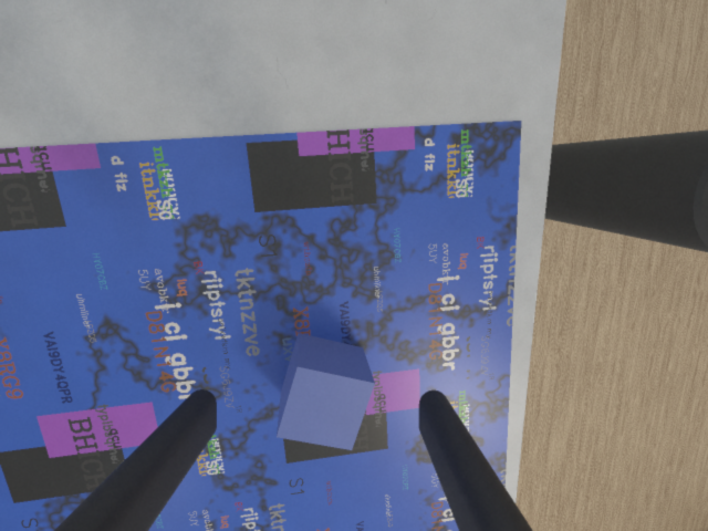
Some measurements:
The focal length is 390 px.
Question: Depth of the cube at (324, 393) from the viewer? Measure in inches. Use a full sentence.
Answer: The estimated depth of the cube at (324, 393) from the camera is 8.9 in.

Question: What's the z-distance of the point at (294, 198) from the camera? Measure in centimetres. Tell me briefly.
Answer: The point at (294, 198) is at a depth of 24.4 cm.

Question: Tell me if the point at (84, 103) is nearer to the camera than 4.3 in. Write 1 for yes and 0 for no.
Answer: 0

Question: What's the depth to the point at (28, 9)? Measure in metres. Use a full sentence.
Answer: Measured from the camera, the point at (28, 9) is 0.203 m away.

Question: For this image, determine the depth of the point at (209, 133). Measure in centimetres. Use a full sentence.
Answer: The distance between the lens and the point at (209, 133) is 22.9 cm.

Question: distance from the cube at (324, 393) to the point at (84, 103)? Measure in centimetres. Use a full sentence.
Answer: The direct distance between the cube at (324, 393) and the point at (84, 103) works out to 21.3 cm.

